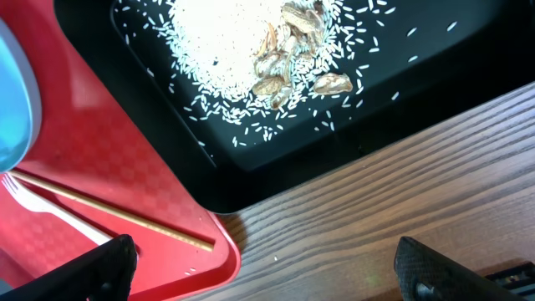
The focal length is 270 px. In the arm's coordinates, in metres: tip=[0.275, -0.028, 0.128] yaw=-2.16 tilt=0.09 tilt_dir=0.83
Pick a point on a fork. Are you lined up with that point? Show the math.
Fork: at (30, 200)
Where the gripper would land: (280, 125)
Gap right in the image ~ -0.250 m
Gap up in the image ~ -0.087 m
Image right, in the arm's axes = (cos(yaw), sin(yaw)) = (cos(-2.16), sin(-2.16)) = (-0.556, -0.831)
Image up, in the arm's axes = (-sin(yaw), cos(yaw)) = (0.831, -0.556)
Move = gap right * image right + gap up * image up = -0.250 * (-0.556, -0.831) + (-0.087) * (0.831, -0.556) = (0.067, 0.256) m
New position = tip + move = (0.275, -0.028) + (0.067, 0.256) = (0.342, 0.228) m
Distance to move = sqrt(0.067**2 + 0.256**2) = 0.265 m
Lined up (within 0.02 m)? 0.265 >= 0.02, so no
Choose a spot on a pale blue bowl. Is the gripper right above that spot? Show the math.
Pale blue bowl: at (19, 90)
Where the gripper would land: (280, 125)
Gap right in the image ~ -0.221 m
Gap up in the image ~ 0.024 m
Image right, in the arm's axes = (cos(yaw), sin(yaw)) = (cos(-2.16), sin(-2.16)) = (-0.556, -0.831)
Image up, in the arm's axes = (-sin(yaw), cos(yaw)) = (0.831, -0.556)
Move = gap right * image right + gap up * image up = -0.221 * (-0.556, -0.831) + 0.024 * (0.831, -0.556) = (0.143, 0.170) m
New position = tip + move = (0.275, -0.028) + (0.143, 0.170) = (0.418, 0.142) m
Distance to move = sqrt(0.143**2 + 0.170**2) = 0.222 m
Lined up (within 0.02 m)? 0.222 >= 0.02, so no
